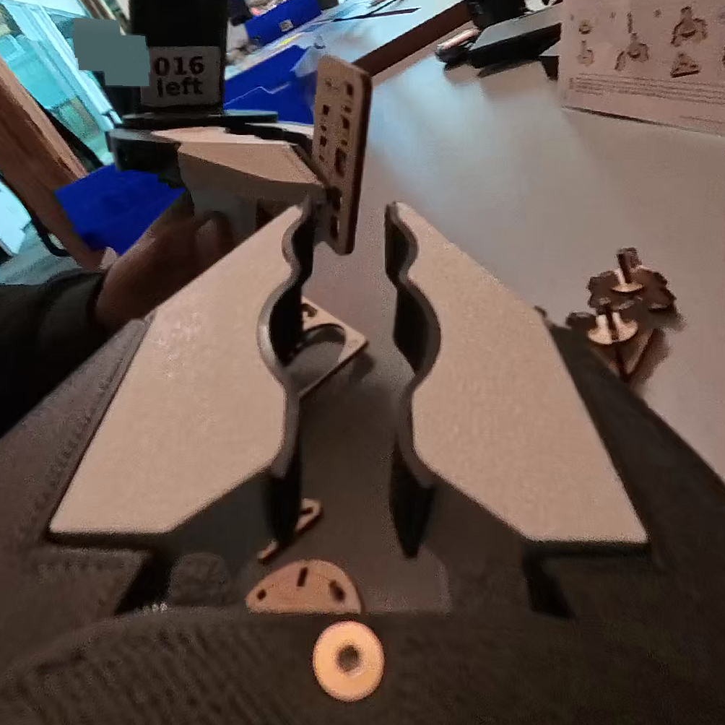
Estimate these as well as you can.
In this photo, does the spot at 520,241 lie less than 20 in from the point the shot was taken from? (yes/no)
Yes.
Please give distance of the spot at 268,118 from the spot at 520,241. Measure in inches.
5.9 in.
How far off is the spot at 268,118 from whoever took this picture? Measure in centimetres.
25.3 cm.
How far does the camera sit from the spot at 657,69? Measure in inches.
12.6 in.
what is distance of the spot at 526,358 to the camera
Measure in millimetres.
89 mm.
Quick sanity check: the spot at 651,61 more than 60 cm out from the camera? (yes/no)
No.
